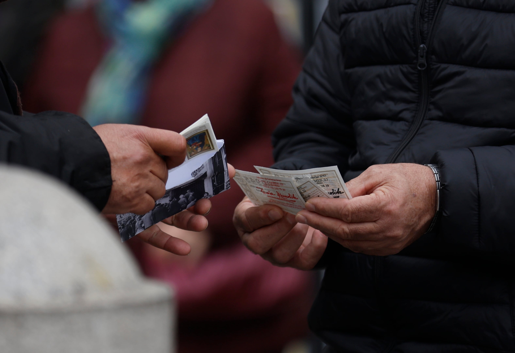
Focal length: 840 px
How far into the scene is the lottery ticket at pixel x=318, y=176, counting from the camera?

817 millimetres.

How long do you think the silver wristwatch is?

64 millimetres.

What's the camera's distance to the silver wristwatch?

827 millimetres.

